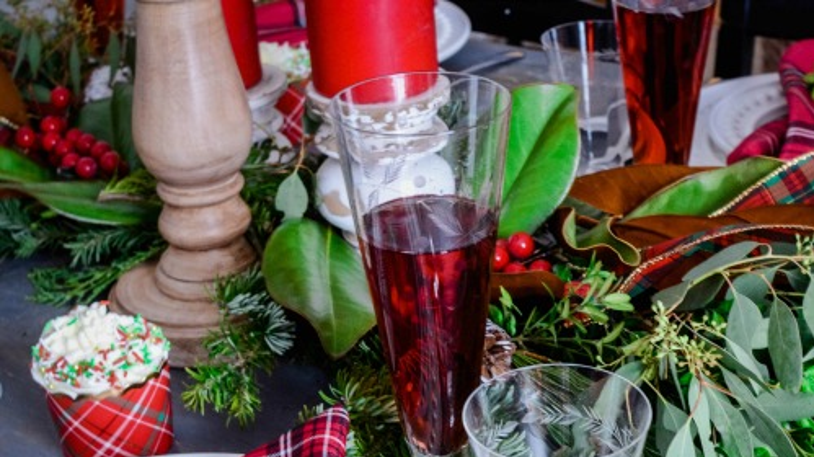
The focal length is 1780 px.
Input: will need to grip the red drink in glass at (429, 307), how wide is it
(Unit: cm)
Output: 4.8 centimeters
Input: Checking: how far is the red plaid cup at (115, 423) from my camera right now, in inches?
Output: 32.2 inches
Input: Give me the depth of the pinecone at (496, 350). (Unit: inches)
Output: 32.1 inches
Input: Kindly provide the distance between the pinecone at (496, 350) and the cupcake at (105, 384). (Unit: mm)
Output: 180 millimeters
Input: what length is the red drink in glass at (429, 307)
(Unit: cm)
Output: 10.8 centimeters
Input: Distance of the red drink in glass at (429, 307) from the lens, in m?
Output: 0.740 meters
